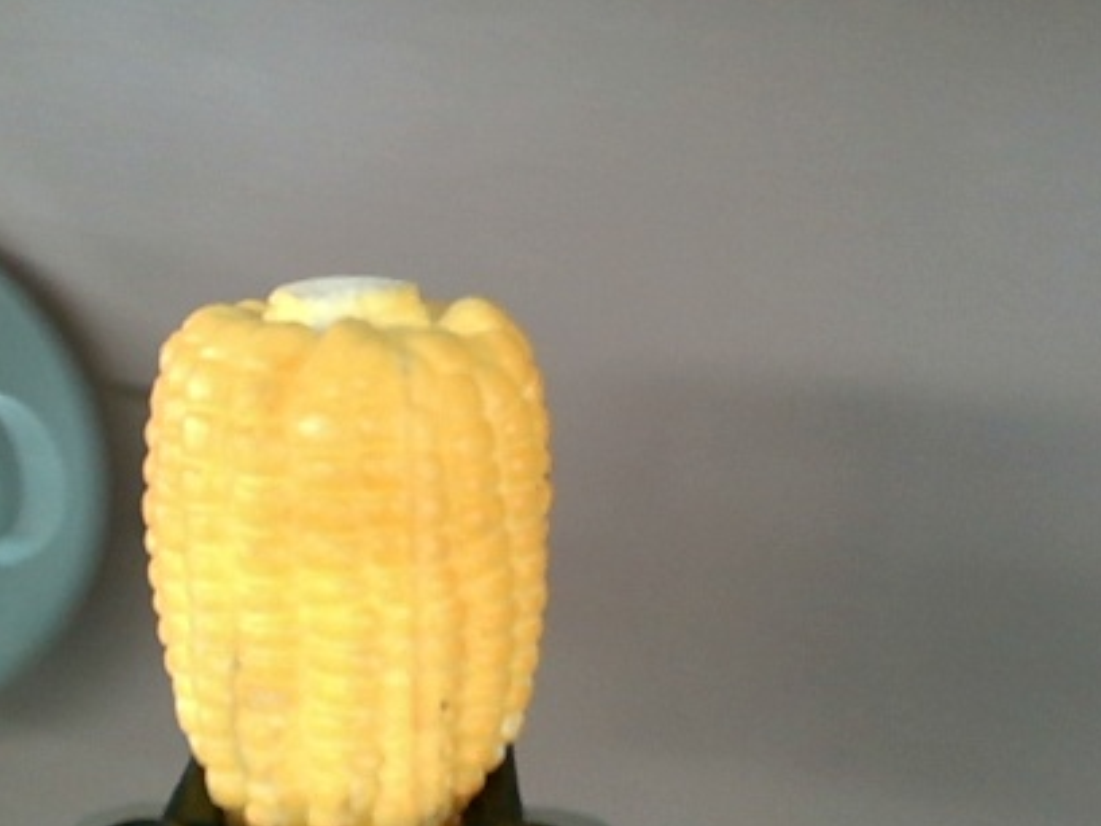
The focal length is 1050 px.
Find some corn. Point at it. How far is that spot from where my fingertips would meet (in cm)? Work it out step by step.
Where the fingertips would meet: at (366, 768), depth ~ 16.4 cm
Corn: at (348, 426), depth ~ 11.5 cm
Forward = object depth - fingertip depth = 11.5 - 16.4 = -4.9 cm
Right of the fingertips ~ 0.1 cm
Down from the fingertips ~ -5.6 cm
Total distance = sqrt(forward**2 + right**2 + down**2) = sqrt((-4.9)**2 + 0.1**2 + (-5.6)**2) = 7.4 cm
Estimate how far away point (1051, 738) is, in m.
0.470
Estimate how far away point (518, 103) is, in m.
0.457
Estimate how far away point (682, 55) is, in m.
0.443
